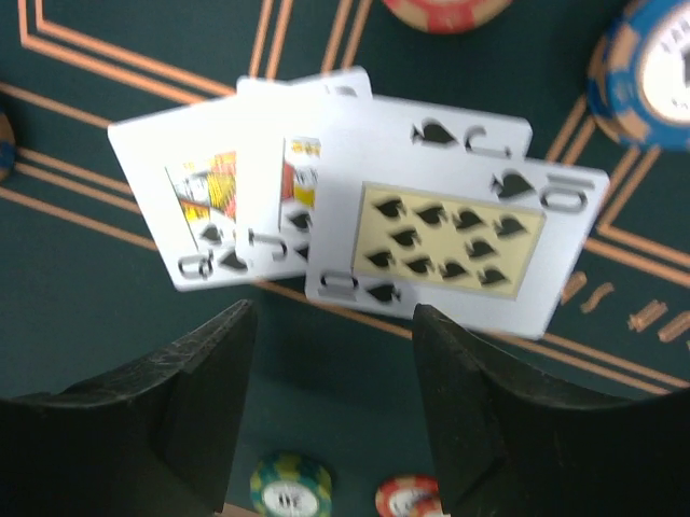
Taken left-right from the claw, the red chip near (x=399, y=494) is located 3.0 centimeters right.
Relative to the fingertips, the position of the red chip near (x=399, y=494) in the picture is lower.
